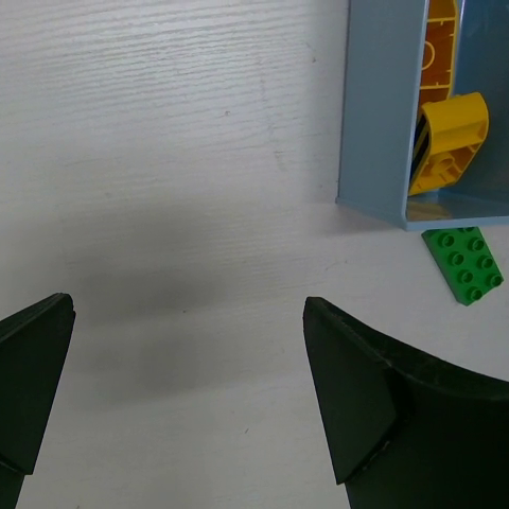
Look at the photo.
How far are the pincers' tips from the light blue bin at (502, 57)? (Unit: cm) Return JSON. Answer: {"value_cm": 21.5}
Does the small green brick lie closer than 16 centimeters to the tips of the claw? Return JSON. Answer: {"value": false}
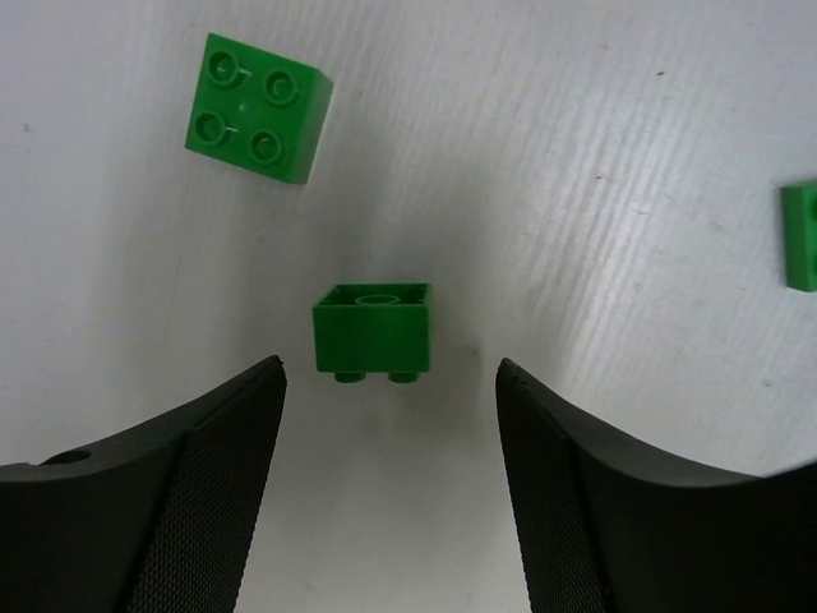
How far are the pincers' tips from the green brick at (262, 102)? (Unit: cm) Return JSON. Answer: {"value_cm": 8.2}
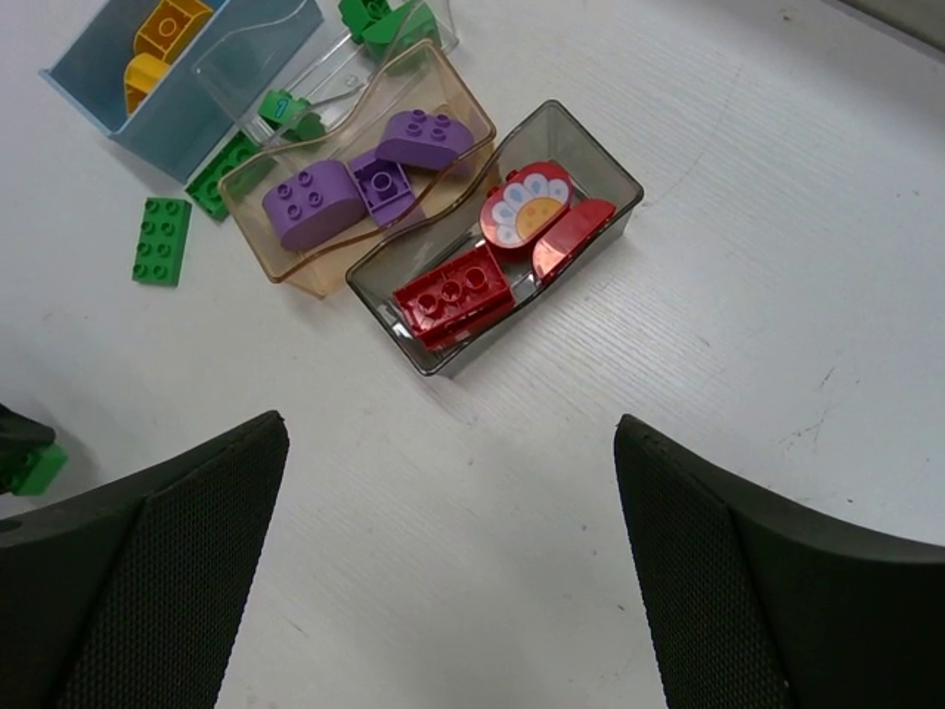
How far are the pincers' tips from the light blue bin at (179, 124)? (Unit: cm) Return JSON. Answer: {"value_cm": 36.1}
